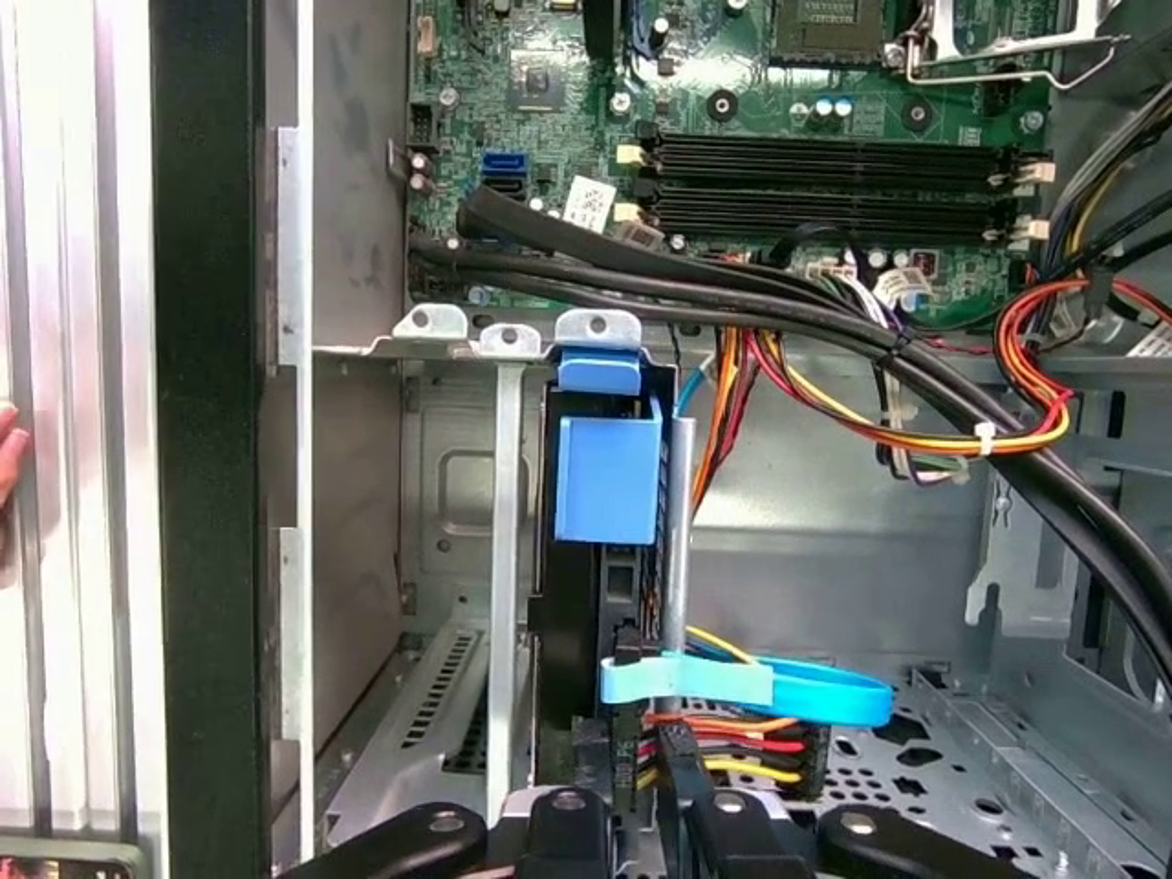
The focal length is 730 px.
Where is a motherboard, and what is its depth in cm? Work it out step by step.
Position in the image: (718, 127)
Opposite edges: (412, 72), (1031, 181)
Size in the image = sqrt((1031 - 412)^2 + (181 - 72)^2) = 629 px
True size: about 23.6 cm
Depth = focal length * true size / size in the image = 730 * 23.6 / 629 = 27.4 cm
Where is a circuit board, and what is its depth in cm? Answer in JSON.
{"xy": [478, 50], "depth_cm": 27.3}
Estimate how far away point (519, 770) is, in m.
0.165
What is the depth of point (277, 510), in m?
0.143
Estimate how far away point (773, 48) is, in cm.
27.4
